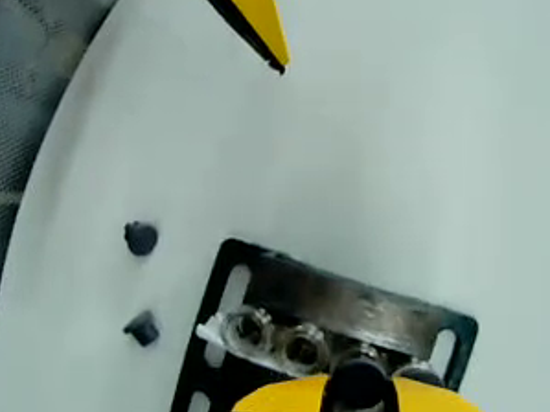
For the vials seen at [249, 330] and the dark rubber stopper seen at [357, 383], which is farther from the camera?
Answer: The vials.
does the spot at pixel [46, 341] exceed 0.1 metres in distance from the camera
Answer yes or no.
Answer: Yes
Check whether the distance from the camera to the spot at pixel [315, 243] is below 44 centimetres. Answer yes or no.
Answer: Yes
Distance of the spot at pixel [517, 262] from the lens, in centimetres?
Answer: Its depth is about 17.8 centimetres.
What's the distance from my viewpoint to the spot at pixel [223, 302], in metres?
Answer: About 0.200 metres.
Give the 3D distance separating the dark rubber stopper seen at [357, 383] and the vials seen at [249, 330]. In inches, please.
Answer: Roughly 2.0 inches.
